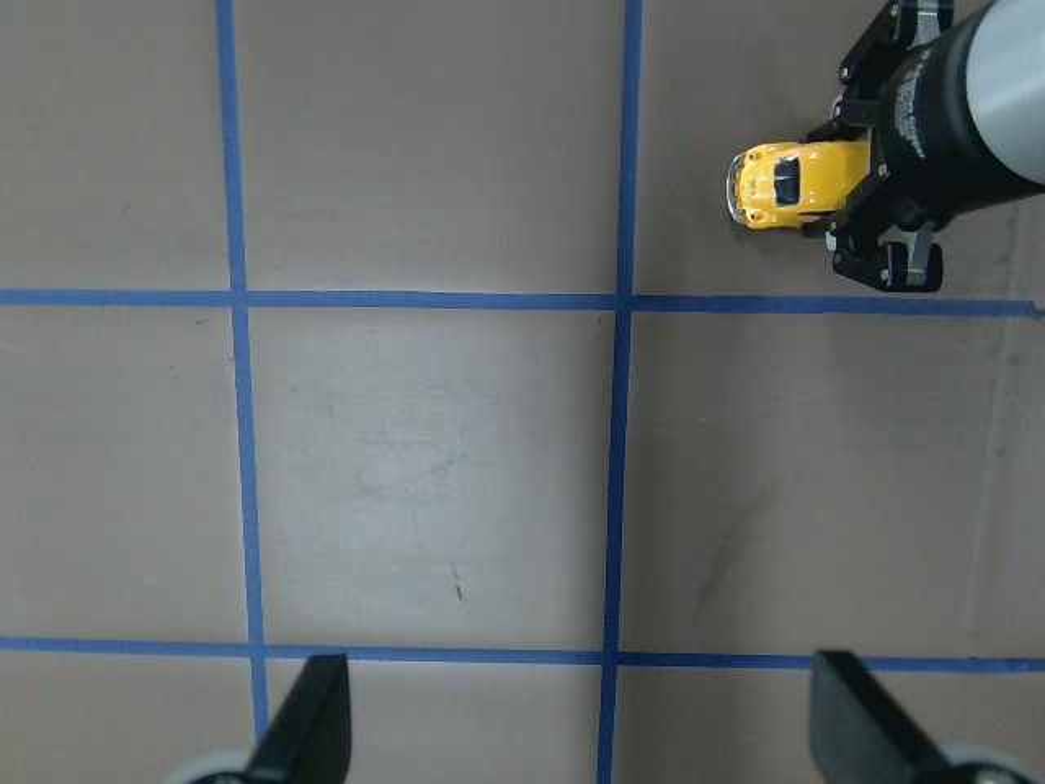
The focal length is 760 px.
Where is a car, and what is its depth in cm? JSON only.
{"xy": [786, 183], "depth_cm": 39.3}
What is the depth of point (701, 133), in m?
0.450
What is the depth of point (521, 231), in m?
0.462
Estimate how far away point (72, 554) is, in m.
0.506
